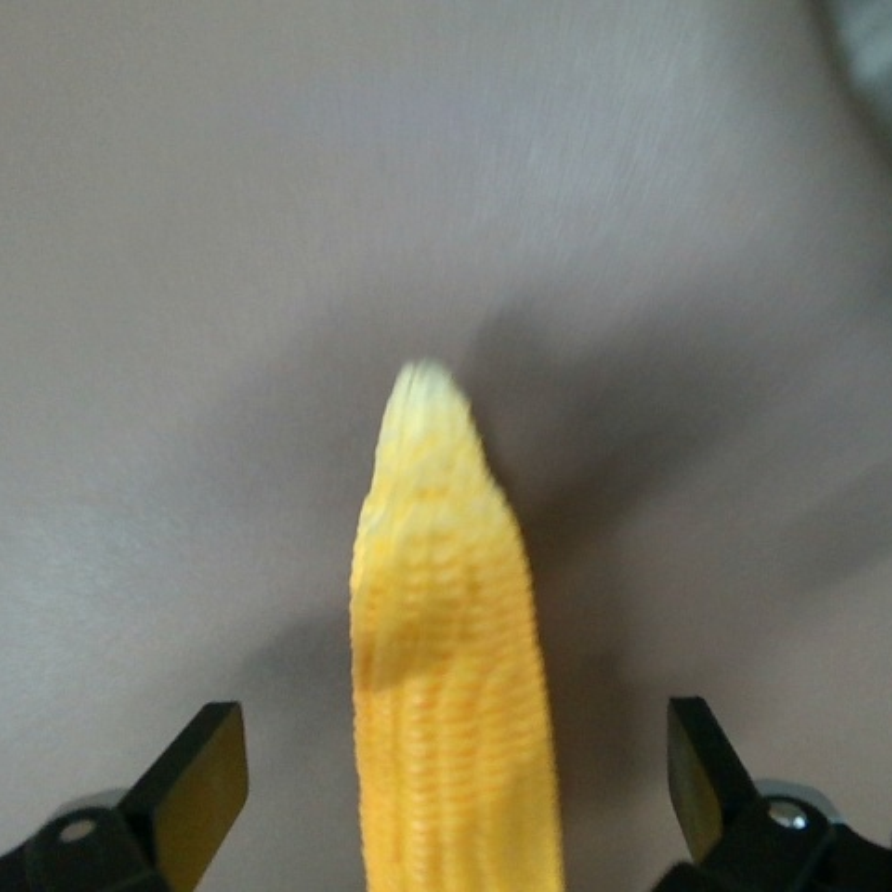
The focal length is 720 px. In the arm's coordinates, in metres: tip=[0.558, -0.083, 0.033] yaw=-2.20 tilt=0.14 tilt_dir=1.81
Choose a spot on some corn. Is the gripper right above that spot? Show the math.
Corn: pixel (450, 634)
Where the gripper would land: (459, 707)
Error right in the picture ≈ -0.002 m
Error up in the picture ≈ 0.017 m
Picture right, in the arm's axes = (cos(yaw), sin(yaw)) = (cos(-2.20), sin(-2.20)) = (-0.589, -0.808)
Picture up, in the arm's axes = (-sin(yaw), cos(yaw)) = (0.808, -0.589)
Move = error right * picture right + error up * picture up = -0.002 * (-0.589, -0.808) + 0.017 * (0.808, -0.589) = (0.015, -0.008) m
Target = tip + move = (0.558, -0.083) + (0.015, -0.008) = (0.573, -0.091) m
Length of the move = sqrt(0.015^2 + (-0.008)^2) = 0.017 m
Lined up (within 0.02 m)? 0.017 < 0.02, so yes
